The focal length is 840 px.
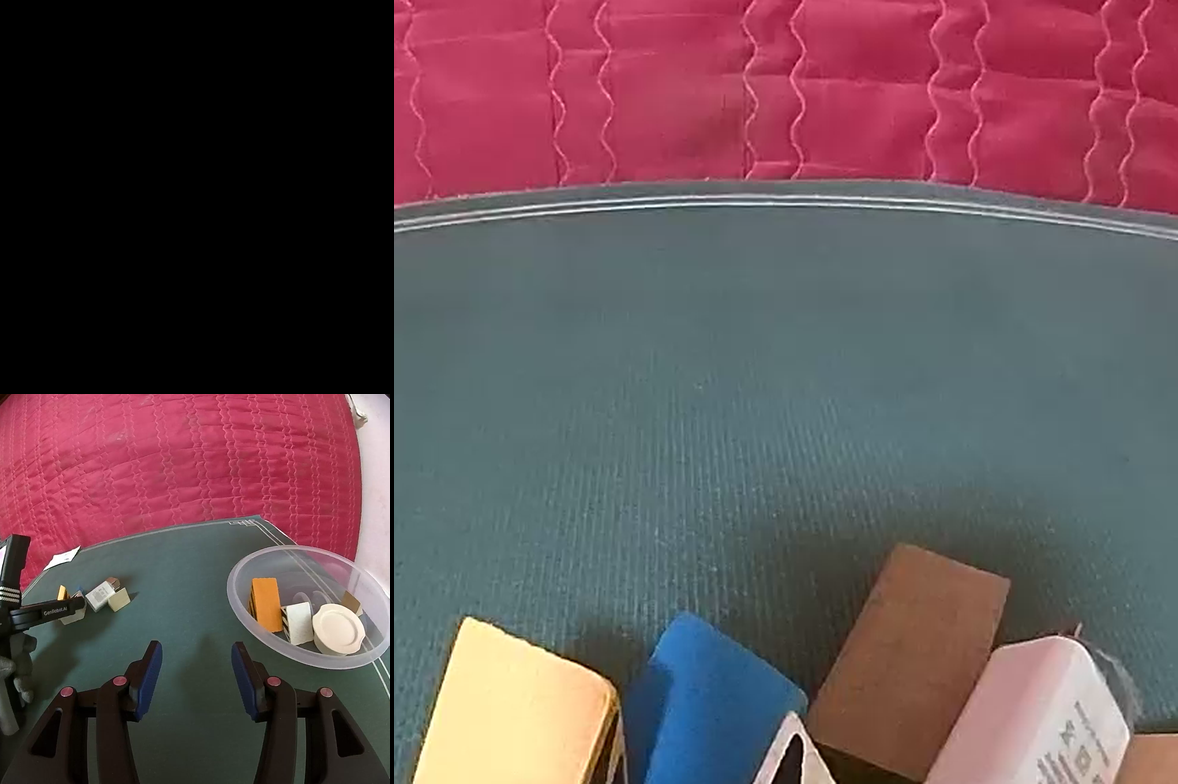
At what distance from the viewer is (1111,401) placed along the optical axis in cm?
28.0

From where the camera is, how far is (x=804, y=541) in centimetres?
20.5

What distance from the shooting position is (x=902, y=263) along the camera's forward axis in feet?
1.192

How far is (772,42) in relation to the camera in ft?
1.392

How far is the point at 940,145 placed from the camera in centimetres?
45.9

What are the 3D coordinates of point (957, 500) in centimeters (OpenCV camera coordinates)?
(4.7, 2.8, 22.5)

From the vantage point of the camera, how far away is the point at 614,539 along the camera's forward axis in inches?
7.95

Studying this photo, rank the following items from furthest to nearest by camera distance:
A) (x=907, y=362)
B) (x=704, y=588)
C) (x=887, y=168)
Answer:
(x=887, y=168) → (x=907, y=362) → (x=704, y=588)

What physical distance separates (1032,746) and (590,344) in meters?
0.211

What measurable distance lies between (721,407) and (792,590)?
0.080 meters

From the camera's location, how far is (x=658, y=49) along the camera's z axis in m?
0.417

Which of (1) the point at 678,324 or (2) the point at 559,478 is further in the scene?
(1) the point at 678,324

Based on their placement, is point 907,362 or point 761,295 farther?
point 761,295

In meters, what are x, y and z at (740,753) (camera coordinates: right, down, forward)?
(-0.007, 0.061, 0.132)

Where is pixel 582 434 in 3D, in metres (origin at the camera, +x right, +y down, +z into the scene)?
(-0.059, 0.011, 0.241)

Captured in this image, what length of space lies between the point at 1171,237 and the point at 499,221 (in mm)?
364

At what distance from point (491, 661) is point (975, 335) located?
235 mm

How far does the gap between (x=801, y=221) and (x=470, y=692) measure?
31.5 centimetres

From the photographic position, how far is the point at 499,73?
0.407 metres

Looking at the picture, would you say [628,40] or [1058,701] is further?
[628,40]

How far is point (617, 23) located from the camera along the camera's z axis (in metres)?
0.407

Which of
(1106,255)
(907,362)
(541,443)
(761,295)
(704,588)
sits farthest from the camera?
(1106,255)

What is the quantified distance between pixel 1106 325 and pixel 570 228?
24.0cm
